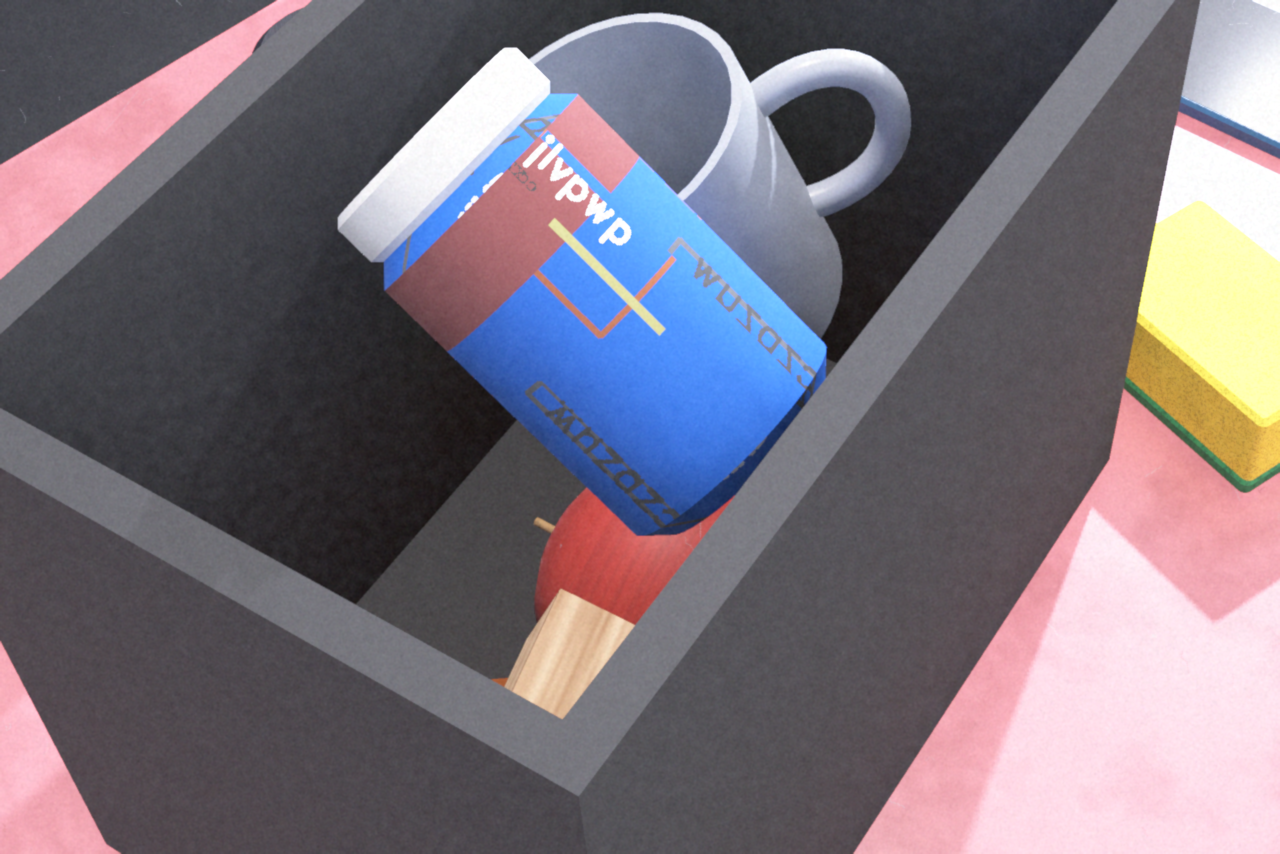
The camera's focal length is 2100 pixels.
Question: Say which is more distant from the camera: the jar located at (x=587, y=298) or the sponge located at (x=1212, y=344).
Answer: the sponge

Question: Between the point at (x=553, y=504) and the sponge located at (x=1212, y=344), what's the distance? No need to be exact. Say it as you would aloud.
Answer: twenty-three centimetres

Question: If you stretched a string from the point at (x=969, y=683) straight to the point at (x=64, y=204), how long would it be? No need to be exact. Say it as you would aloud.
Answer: forty-one centimetres

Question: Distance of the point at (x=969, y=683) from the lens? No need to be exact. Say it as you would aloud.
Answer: sixty-eight centimetres

